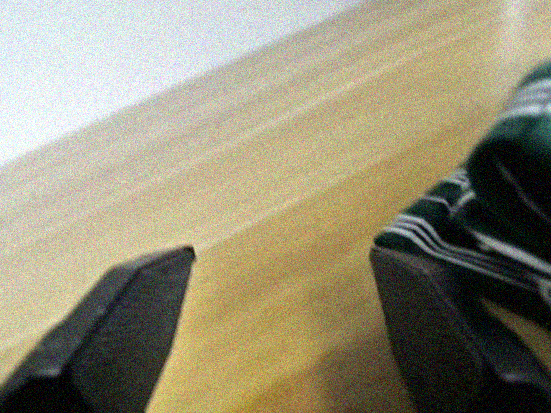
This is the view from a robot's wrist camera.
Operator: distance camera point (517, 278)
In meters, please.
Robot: approximately 0.085 m
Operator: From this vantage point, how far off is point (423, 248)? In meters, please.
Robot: approximately 0.102 m
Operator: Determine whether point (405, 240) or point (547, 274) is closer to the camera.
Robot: point (547, 274)
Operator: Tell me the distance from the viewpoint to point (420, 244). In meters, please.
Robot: approximately 0.103 m
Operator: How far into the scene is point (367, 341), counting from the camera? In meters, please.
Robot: approximately 0.095 m
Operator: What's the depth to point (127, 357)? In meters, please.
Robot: approximately 0.059 m
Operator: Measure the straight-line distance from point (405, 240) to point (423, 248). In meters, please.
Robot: approximately 0.007 m
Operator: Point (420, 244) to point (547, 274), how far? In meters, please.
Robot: approximately 0.036 m
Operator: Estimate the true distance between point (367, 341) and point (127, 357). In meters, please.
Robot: approximately 0.077 m
